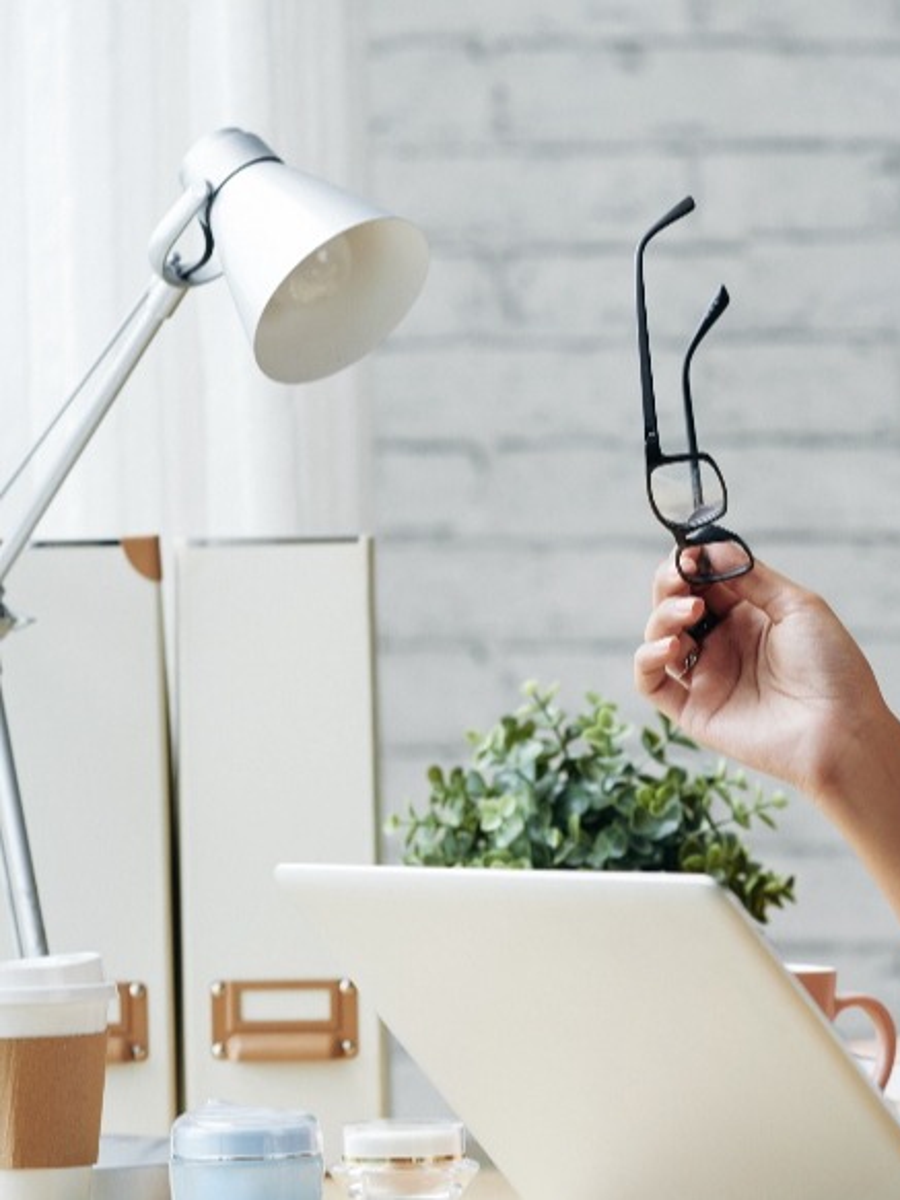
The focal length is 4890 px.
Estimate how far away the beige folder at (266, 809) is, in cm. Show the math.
Edge pixels: (316, 538), (331, 1149)
Physical size: about 32.9 cm
Apparent size = sqrt((331 - 316)^2 + (1149 - 538)^2) = 611 px
Depth = focal length * physical size / apparent size = 4890 * 32.9 / 611 = 263.3 cm
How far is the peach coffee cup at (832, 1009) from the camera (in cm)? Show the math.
Edge pixels: (791, 963), (888, 1088)
Physical size: about 8.3 cm
Apparent size = sqrt((888 - 791)^2 + (1088 - 963)^2) = 158 px
Depth = focal length * physical size / apparent size = 4890 * 8.3 / 158 = 256.9 cm
